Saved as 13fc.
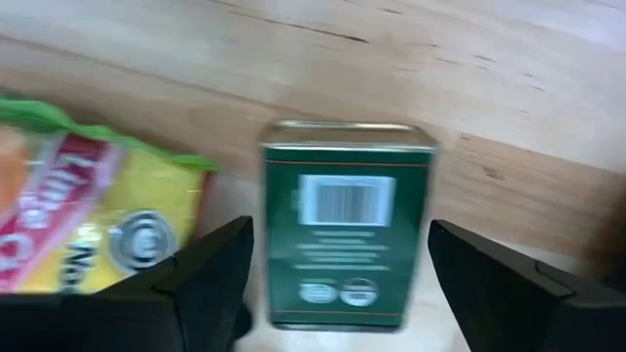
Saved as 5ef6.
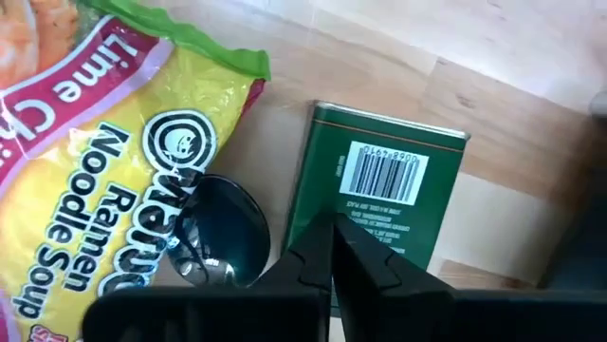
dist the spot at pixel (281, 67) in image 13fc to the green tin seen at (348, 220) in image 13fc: 65 mm
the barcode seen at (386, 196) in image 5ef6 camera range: 111 mm
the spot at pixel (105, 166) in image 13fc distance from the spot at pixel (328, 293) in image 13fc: 96 mm
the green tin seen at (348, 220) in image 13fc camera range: 114 mm
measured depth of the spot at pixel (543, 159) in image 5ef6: 150 mm
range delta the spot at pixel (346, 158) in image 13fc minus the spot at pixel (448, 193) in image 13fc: -40 mm
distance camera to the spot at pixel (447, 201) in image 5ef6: 115 mm
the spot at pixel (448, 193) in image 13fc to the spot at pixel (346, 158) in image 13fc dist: 66 mm
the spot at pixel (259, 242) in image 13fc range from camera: 155 mm
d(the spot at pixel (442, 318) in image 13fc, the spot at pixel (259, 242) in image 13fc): 108 mm
